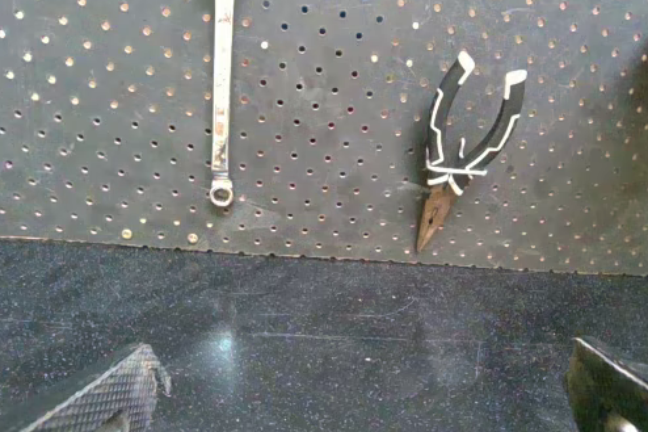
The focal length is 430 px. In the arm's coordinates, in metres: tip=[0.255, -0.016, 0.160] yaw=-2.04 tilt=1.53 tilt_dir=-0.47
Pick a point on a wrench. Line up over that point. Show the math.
Wrench: at (222, 78)
Spot straight below the gripper: below the image
Gap right in the image ≈ -0.106 m
Gap up in the image ≈ 0.229 m
Image right, in the arm's axes = (cos(yaw), sin(yaw)) = (cos(-2.04), sin(-2.04)) = (-0.452, -0.892)
Image up, in the arm's axes = (-sin(yaw), cos(yaw)) = (0.892, -0.452)
Move = gap right · image right + gap up · image up = -0.106 · (-0.452, -0.892) + 0.229 · (0.892, -0.452) = (0.252, -0.009) m
Target = tip + move = (0.255, -0.016) + (0.252, -0.009) = (0.507, -0.025) m
Distance to move = √(0.252² + (-0.009)²) = 0.252 m
Already lined up (within 0.02 m)? 0.252 ≥ 0.02, so no
